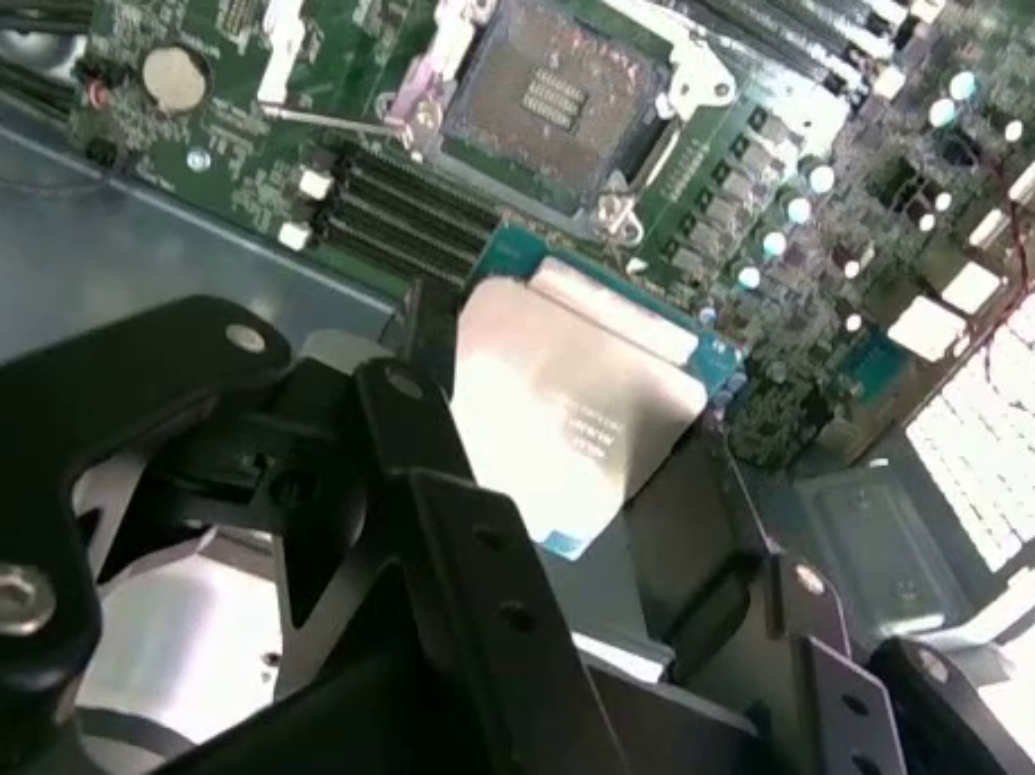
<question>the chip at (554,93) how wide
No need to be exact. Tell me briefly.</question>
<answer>6 cm wide.</answer>
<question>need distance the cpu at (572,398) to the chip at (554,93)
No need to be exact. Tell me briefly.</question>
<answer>Looks like 18 cm.</answer>
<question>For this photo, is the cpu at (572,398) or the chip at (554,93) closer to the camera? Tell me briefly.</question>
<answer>That's the cpu.</answer>
